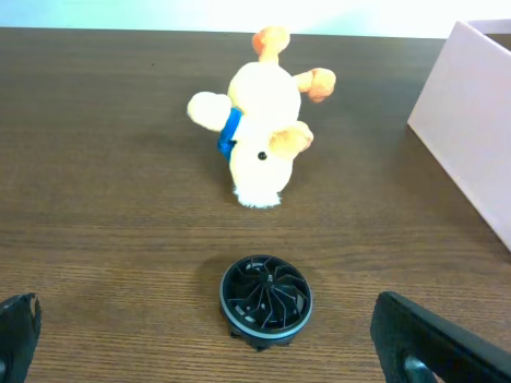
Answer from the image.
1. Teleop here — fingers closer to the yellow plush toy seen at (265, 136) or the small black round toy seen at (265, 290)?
the small black round toy
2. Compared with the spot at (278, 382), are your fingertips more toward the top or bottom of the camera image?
top
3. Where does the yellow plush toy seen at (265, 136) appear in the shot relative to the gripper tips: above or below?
above
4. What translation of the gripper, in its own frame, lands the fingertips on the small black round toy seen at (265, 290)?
right by 3.3 cm, down by 6.6 cm, forward by 8.1 cm
